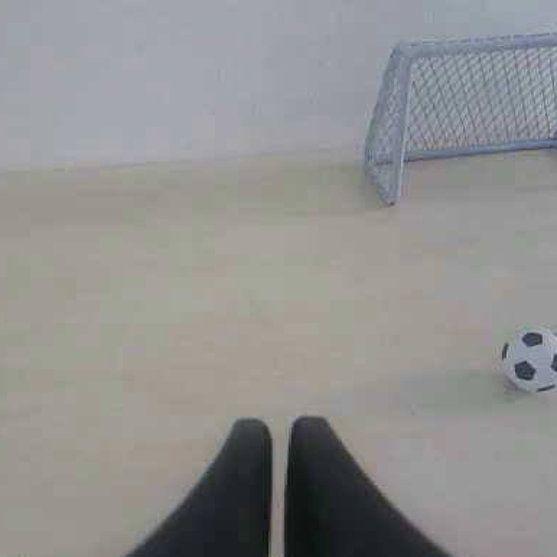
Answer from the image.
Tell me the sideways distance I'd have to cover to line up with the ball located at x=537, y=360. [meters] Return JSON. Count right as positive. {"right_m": 0.13}
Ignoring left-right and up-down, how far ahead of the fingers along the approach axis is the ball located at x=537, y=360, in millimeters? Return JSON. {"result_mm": 241}
